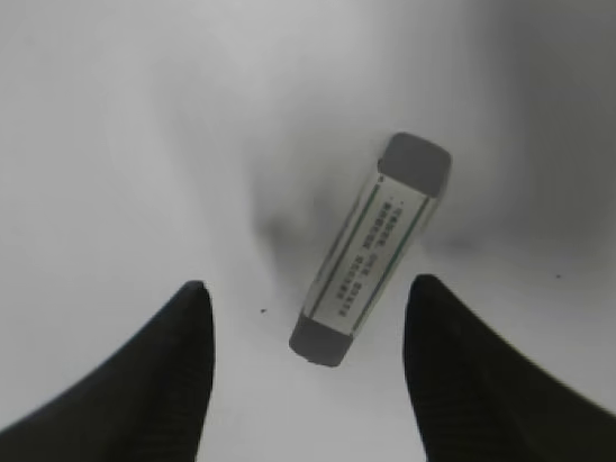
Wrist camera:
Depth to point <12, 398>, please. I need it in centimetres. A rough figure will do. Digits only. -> 18
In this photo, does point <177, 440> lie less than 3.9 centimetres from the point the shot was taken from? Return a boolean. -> false
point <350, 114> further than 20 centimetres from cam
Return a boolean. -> false
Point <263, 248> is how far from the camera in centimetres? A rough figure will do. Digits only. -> 14
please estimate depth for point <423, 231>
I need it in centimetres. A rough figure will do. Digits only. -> 14
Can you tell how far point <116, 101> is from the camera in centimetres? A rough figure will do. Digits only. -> 13
